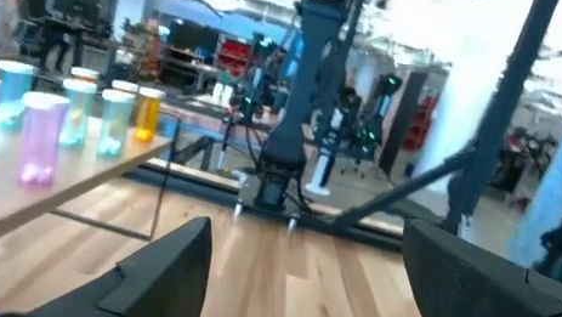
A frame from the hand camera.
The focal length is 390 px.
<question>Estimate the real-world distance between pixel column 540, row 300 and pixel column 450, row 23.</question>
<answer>500.6 cm</answer>
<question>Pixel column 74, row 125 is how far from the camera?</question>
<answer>38.3 cm</answer>
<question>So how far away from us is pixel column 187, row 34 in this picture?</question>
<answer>489.1 cm</answer>
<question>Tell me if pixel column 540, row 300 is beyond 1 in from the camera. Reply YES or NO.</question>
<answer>YES</answer>
